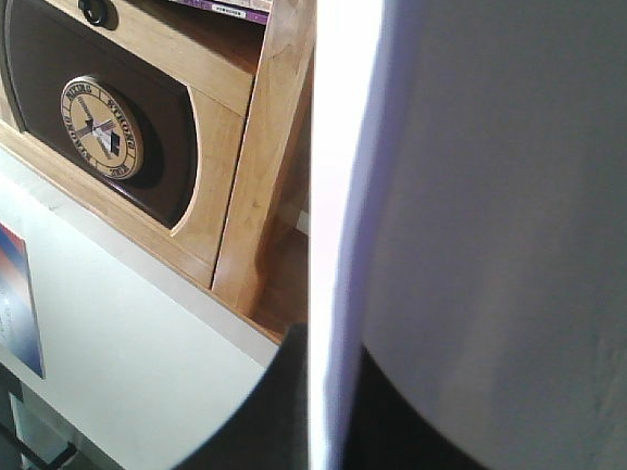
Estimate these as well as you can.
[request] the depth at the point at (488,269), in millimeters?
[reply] Estimated at 306 mm.
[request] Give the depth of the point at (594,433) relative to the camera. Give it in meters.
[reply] Depth: 0.307 m.
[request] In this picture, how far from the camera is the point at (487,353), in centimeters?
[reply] The camera is 30.9 cm from the point at (487,353).
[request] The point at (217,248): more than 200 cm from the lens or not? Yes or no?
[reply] no
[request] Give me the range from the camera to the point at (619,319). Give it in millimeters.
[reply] Estimated at 306 mm.
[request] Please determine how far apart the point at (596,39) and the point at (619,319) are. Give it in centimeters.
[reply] Close to 15.7 cm.
